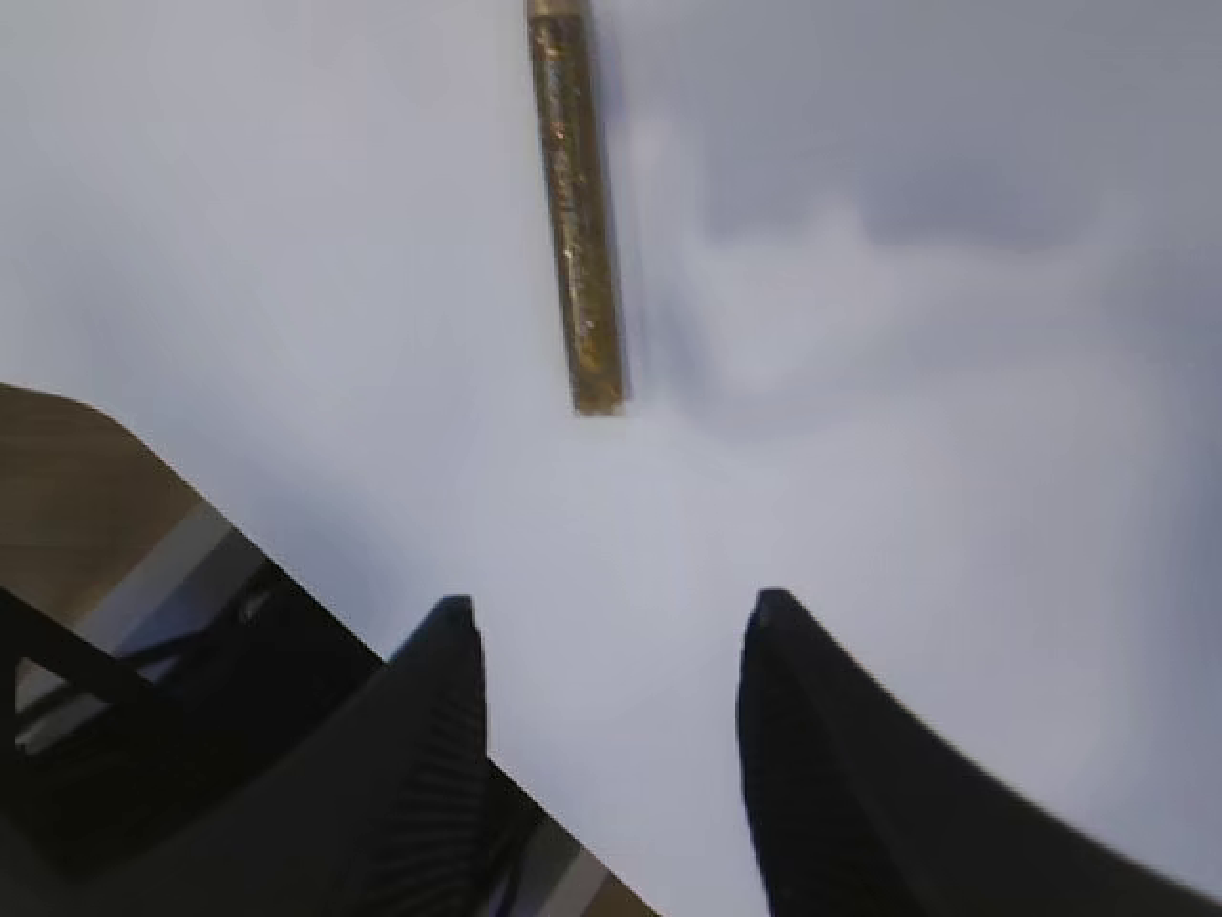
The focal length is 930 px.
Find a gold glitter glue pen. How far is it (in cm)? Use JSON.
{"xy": [562, 46], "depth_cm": 22.6}
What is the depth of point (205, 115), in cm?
26.5
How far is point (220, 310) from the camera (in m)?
0.279
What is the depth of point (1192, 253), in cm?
21.7
